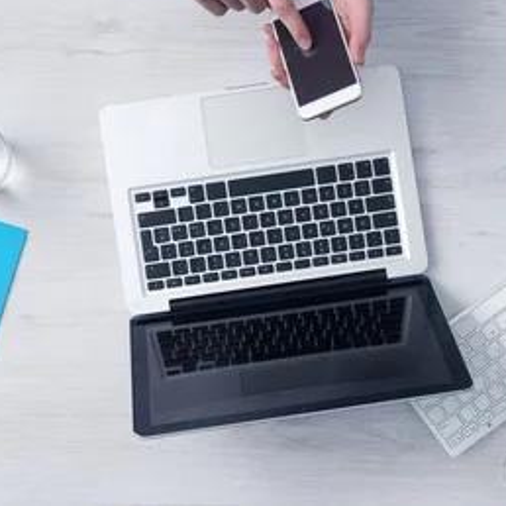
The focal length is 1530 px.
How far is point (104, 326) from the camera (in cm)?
166.0
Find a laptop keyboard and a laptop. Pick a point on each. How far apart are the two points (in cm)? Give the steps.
Laptop keyboard: at (267, 224), depth ≈ 161.3 cm
Laptop: at (273, 255), depth ≈ 161.0 cm
Gap across the image ≈ 3.3 cm
Depth gap = 161.3 − 161.0 = 0.3 cm
Straight-line distance = √(gap across the image² + depth gap²) = √(3.3² + 0.3²) = 3.3 cm
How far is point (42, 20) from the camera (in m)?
1.672
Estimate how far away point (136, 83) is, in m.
1.666
